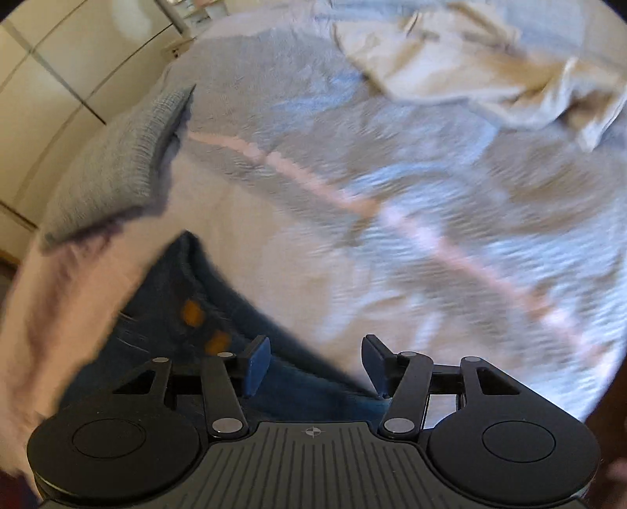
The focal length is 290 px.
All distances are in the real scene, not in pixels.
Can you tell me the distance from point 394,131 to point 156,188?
39.6cm

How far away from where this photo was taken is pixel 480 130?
0.871 feet

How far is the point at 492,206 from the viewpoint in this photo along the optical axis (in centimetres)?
22.7

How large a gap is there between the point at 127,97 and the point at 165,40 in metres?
0.381

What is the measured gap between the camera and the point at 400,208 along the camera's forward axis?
0.269m

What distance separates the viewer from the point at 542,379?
0.487 feet

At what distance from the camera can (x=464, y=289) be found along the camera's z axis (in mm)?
212

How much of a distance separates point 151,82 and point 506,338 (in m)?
1.832

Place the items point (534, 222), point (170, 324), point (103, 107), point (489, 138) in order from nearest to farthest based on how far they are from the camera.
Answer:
point (534, 222) → point (489, 138) → point (170, 324) → point (103, 107)

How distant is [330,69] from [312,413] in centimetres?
48.6

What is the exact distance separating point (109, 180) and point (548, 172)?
0.630m

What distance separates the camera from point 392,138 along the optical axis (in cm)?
30.8

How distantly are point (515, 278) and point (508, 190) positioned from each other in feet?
0.306

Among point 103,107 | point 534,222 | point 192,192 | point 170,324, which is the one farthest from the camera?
point 103,107

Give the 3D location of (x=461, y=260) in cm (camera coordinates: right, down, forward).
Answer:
(13.1, -0.9, 22.5)

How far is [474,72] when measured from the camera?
27.4cm

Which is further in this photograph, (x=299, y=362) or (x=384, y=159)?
(x=384, y=159)

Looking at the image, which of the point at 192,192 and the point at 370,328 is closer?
the point at 370,328

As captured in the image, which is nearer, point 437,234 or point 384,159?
point 437,234

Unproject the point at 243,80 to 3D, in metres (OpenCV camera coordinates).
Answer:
(-0.135, -0.398, 0.500)

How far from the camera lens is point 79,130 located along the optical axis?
108.7 centimetres

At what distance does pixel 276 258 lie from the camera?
30.2 centimetres

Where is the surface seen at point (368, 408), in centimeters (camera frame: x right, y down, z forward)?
(4.4, 10.1, 19.5)
